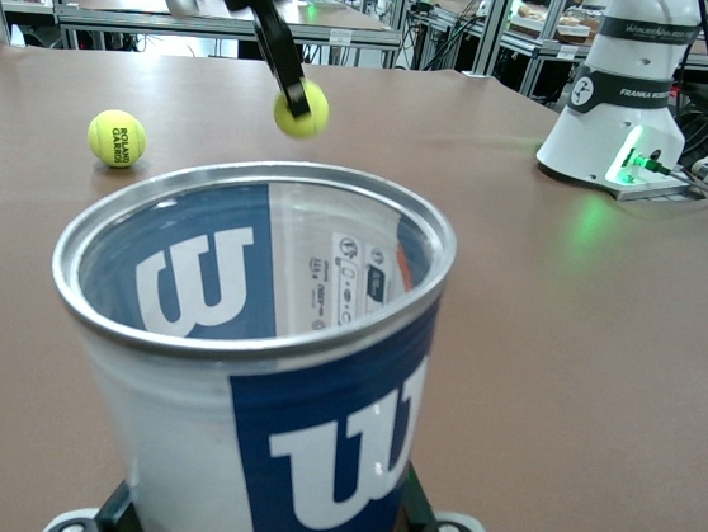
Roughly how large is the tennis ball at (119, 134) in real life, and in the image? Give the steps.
Physical size ≈ 6.3 cm
Opposite edges: (98, 156), (135, 119)
Size in the image = √((135 - 98)² + (156 - 119)²) = 52 px
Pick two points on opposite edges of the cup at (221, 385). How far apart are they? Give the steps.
Physical size ≈ 6.6 cm
Opposite edges: (100, 385), (421, 385)
Size in the image = 421 - 100 = 321 px
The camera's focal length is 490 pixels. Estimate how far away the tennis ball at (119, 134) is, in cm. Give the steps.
Depth = focal length × physical size / size in the image = 490 × 6.3 / 52 = 59.4 cm
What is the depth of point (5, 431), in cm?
29.8
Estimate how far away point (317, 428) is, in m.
0.093
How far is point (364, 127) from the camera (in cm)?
86.0
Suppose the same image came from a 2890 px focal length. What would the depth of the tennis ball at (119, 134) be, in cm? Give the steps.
Depth = focal length × physical size / size in the image = 2890 × 6.3 / 52 = 350.1 cm
